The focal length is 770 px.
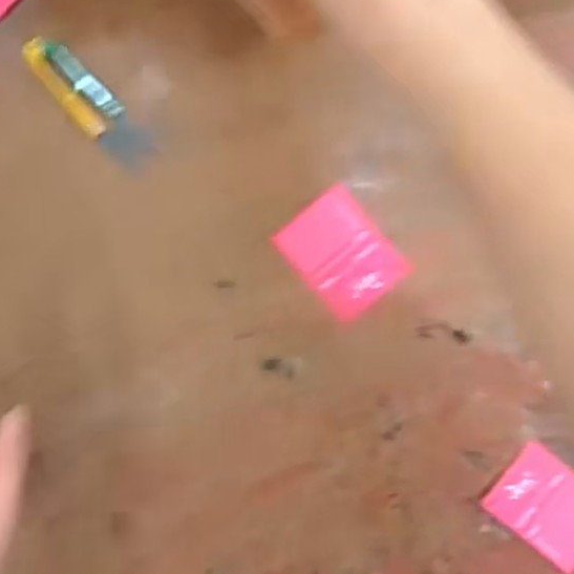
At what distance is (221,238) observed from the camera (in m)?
0.495

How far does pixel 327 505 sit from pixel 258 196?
0.204 meters

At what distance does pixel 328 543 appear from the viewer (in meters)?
0.502

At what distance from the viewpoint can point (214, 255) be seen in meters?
0.494

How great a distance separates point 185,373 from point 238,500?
8.9 cm

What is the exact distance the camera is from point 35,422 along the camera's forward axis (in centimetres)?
48.4

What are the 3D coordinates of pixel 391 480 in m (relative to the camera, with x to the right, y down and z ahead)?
(0.066, 0.126, 0.506)

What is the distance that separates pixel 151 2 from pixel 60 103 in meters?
0.083

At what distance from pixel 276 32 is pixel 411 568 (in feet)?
1.144

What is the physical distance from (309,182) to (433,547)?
24.8cm

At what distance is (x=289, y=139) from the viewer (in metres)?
0.501

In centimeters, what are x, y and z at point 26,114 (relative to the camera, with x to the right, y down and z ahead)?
(-16.5, -10.8, 48.2)

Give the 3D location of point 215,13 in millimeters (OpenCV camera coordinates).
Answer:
(-46, -166, 486)

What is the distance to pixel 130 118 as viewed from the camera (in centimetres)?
48.7

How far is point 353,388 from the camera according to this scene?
504mm

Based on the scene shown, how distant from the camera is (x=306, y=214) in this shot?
19.76 inches

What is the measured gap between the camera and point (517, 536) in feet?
1.675

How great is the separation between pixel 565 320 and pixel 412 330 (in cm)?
21.8
